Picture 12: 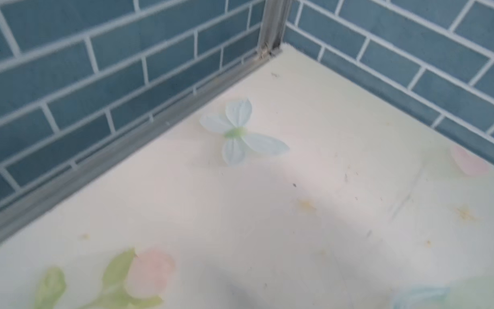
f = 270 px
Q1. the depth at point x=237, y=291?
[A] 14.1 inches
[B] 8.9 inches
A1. [B] 8.9 inches

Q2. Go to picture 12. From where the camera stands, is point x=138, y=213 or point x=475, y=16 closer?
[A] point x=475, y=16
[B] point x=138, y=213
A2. [B] point x=138, y=213

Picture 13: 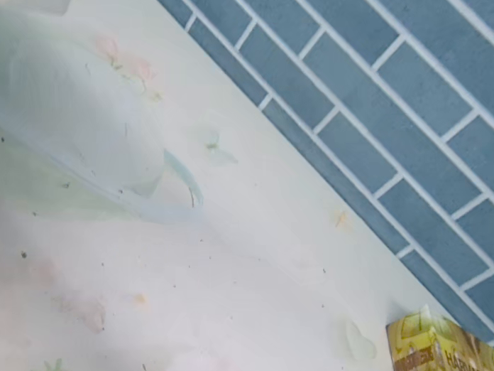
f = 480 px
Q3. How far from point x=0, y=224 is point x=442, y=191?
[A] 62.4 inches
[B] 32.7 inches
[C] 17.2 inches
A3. [C] 17.2 inches

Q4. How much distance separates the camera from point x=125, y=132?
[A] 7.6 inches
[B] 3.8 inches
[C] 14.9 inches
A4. [C] 14.9 inches

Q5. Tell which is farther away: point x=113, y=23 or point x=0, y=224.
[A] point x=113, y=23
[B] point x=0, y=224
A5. [A] point x=113, y=23

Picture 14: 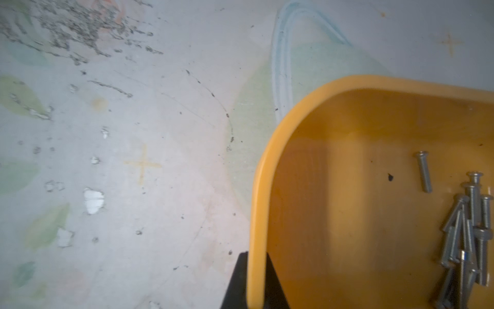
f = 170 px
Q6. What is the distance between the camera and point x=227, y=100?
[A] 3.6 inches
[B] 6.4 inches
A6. [B] 6.4 inches

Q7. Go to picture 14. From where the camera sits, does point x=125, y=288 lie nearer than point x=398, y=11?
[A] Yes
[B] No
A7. [A] Yes

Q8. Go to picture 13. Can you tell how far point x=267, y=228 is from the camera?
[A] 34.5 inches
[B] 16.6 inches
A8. [B] 16.6 inches

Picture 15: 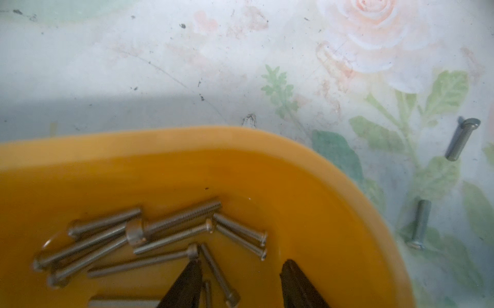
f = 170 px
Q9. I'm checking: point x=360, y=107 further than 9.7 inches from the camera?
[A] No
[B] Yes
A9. [A] No

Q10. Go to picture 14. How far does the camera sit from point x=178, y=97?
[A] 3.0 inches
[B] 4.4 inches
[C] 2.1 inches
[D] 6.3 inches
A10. [D] 6.3 inches

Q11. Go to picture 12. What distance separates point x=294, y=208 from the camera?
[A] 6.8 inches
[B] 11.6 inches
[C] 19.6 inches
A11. [B] 11.6 inches

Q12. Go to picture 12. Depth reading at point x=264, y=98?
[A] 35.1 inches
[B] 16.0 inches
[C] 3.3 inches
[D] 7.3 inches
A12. [B] 16.0 inches

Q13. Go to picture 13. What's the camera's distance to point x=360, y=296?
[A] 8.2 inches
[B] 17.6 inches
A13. [B] 17.6 inches

